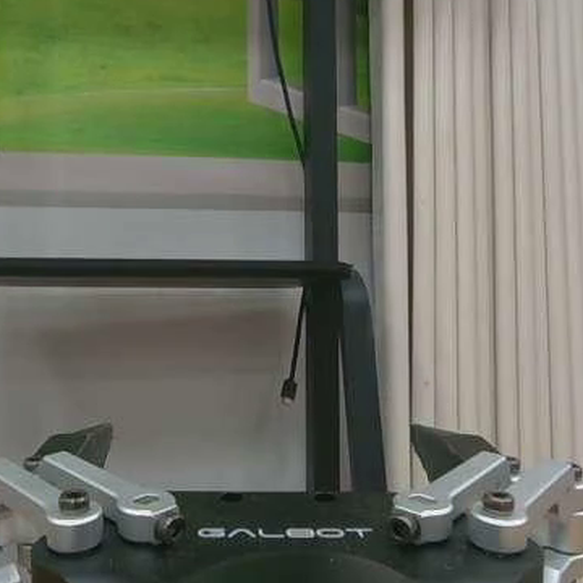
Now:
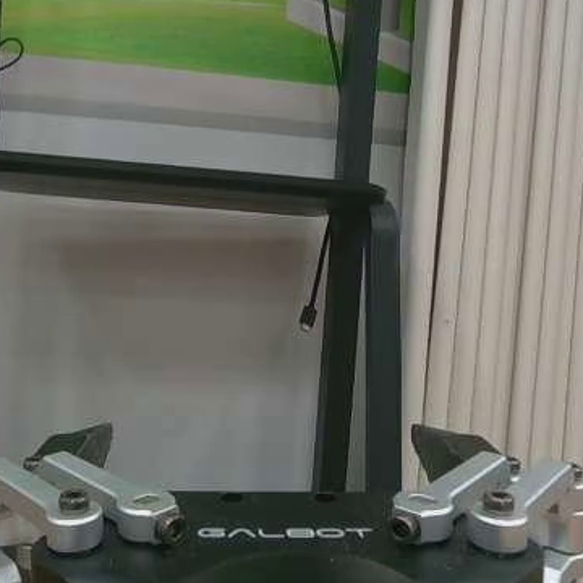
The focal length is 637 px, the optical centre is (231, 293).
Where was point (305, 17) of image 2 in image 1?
[265, 98]
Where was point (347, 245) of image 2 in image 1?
[321, 318]
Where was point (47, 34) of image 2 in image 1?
[19, 131]
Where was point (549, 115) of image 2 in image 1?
[505, 177]
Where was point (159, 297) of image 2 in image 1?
[142, 377]
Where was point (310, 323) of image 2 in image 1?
[291, 396]
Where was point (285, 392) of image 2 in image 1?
[274, 463]
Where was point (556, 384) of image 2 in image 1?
[539, 438]
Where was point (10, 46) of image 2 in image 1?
out of view
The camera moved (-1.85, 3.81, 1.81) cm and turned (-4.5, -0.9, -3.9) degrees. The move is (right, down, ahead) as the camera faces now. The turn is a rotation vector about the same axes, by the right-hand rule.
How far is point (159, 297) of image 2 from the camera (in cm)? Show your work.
Same point in image 1: (142, 377)
Lens distortion: small
Without the rotation = (142, 377) rotated by (4.5, 0.9, 3.9) degrees = (149, 321)
Disparity in y = 321 − 297 = 24 px
Pixels from centre = 321 − 293 = 28 px
Depth = (focal length × move down − pixels from centre × move ahead) ÷ disparity = (637 × 3.81 − 28 × 1.81) ÷ 24 = (2426.97 − 50.68) ÷ 24 = 2376.29 ÷ 24 = 99.0 cm
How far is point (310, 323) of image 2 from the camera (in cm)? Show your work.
Same point in image 1: (291, 396)
Lens distortion: small
Without the rotation = (291, 396) rotated by (4.5, 0.9, 3.9) degrees = (295, 349)
Disparity in y = 349 − 323 = 26 px
Pixels from centre = 349 − 293 = 56 px
Depth = (focal length × move down − pixels from centre × move ahead) ÷ disparity = (637 × 3.81 − 56 × 1.81) ÷ 26 = (2426.97 − 101.36) ÷ 26 = 2325.61 ÷ 26 = 89.4 cm
